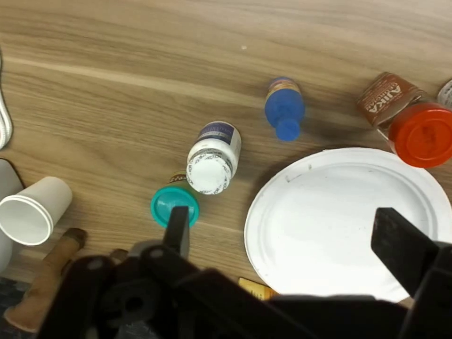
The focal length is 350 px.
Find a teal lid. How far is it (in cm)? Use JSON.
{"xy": [172, 197], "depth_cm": 35.0}
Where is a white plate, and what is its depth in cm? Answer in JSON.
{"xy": [310, 215], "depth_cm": 39.5}
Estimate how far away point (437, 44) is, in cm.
30.4
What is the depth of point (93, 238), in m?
0.457
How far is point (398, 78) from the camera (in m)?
0.287
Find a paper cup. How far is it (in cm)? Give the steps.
Location: (30, 211)
Opposite edges: (25, 189), (49, 236)
Size in pixels = sqrt((49 - 25)^2 + (236 - 189)^2) = 53 px
Physical size: about 5.8 cm
Distance = focal length * physical size / size in pixels = 350 * 5.8 / 53 = 38.3 cm
